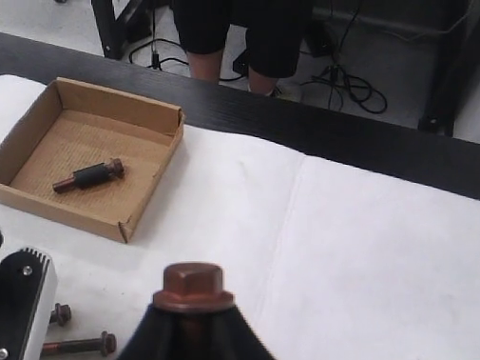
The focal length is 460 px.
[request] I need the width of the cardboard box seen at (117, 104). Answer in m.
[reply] 0.165 meters
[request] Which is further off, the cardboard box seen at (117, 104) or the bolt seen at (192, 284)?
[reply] the cardboard box
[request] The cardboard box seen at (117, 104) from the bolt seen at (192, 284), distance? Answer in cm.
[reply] 44.0 centimeters
